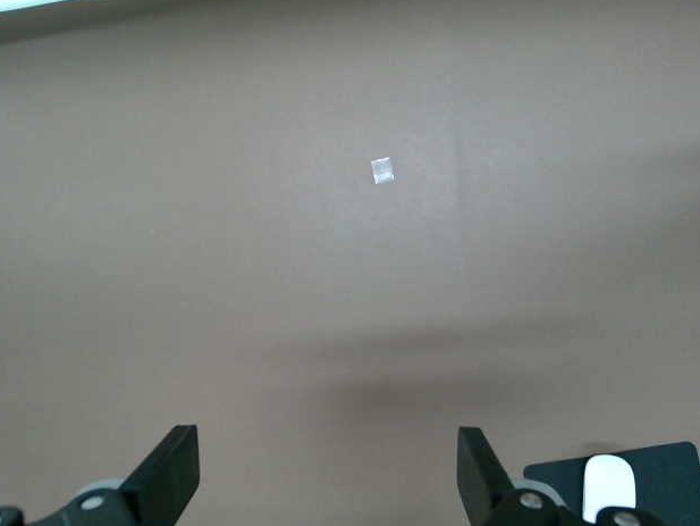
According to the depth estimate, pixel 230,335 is 60.3 centimeters from the camera.
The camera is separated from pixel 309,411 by 59.2 centimeters.
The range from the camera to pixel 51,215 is 63.5 centimeters.
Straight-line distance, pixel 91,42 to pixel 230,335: 44.7 centimeters.
